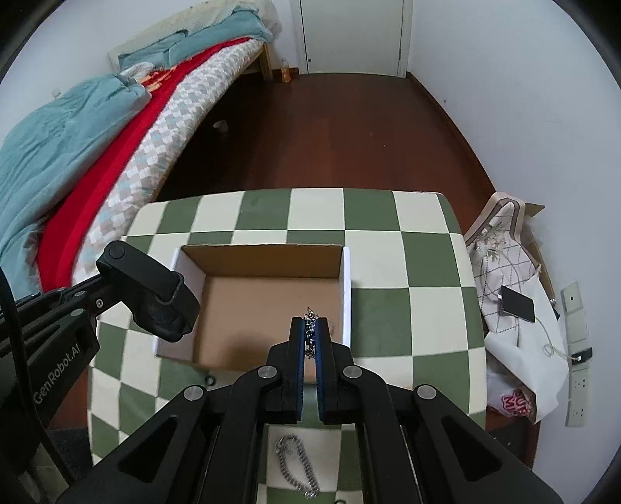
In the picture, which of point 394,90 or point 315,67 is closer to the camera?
point 394,90

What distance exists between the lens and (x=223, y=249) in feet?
0.77

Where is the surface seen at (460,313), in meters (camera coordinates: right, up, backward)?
(0.187, -0.062, -0.248)

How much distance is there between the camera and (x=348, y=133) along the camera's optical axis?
43.96 inches

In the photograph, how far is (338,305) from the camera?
263mm

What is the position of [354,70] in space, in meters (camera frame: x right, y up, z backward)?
(0.391, 1.678, -1.560)

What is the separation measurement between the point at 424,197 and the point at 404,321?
197 mm

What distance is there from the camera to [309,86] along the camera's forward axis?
4.788ft

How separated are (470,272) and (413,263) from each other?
0.286 ft

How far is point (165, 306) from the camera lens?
12.0 cm

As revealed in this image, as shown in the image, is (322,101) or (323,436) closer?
(323,436)

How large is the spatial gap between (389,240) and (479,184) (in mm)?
1025

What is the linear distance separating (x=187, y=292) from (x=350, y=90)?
1830mm

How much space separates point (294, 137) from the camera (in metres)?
1.12

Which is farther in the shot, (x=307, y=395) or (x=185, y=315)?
(x=307, y=395)

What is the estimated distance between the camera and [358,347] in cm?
24.4

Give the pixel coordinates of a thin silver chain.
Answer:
(309,325)

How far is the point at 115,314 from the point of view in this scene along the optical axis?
27.8 centimetres
